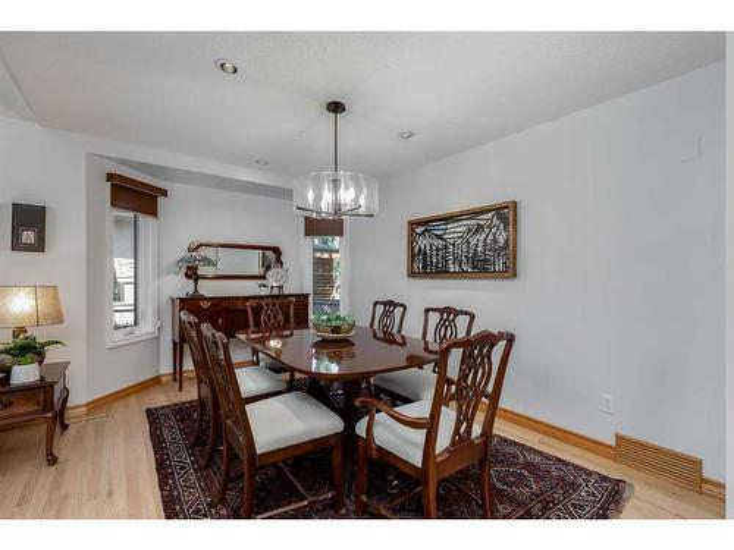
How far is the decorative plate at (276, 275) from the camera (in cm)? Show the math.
Endpoints: (276, 264), (276, 286)
True size ≈ 28.3 cm
Apparent size = 286 - 264 = 22 px
Focal length ≈ 350 px
Distance from the camera = focal length × true size / apparent size = 350 × 28.3 / 22 = 450.2 cm
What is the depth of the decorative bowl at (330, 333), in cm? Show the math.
Endpoints: (312, 332), (354, 332)
True size ≈ 30.2 cm
Apparent size = 354 - 312 = 42 px
Distance from the camera = focal length × true size / apparent size = 350 × 30.2 / 42 = 251.7 cm
